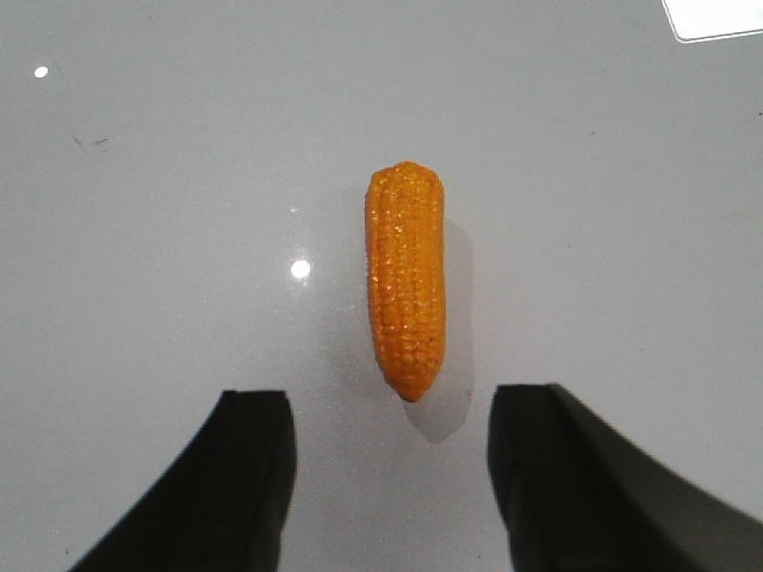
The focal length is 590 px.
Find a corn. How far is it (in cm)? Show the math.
Pixel: (407, 196)
Edges: (403, 162), (408, 400)
Size in the image = √((408 − 403)² + (400 − 162)²) = 238 px
Real size ≈ 13.5 cm
Depth = focal length × real size ÷ size in the image = 590 × 13.5 ÷ 238 = 33.5 cm
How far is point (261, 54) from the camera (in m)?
0.460
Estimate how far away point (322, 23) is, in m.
0.465
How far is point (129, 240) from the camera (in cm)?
39.3
